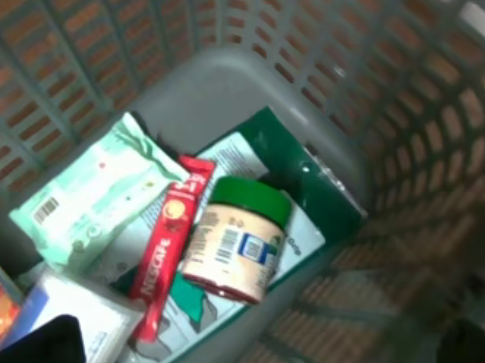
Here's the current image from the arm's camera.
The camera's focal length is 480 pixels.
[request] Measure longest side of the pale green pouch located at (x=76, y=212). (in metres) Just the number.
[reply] 0.131
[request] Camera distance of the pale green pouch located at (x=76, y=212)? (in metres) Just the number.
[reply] 0.392
